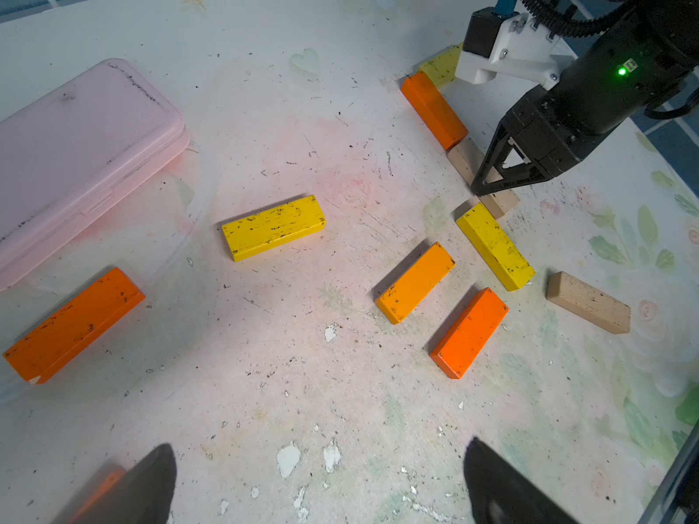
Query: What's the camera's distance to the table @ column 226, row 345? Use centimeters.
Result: ~23.0 centimeters.
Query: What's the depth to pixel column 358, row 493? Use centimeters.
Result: ~22.8 centimeters.
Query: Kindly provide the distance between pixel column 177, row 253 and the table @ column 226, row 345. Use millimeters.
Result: ~85 millimeters.
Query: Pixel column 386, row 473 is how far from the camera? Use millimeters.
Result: ~239 millimeters.
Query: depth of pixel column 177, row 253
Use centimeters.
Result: ~23.8 centimeters.
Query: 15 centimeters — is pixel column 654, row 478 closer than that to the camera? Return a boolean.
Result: False
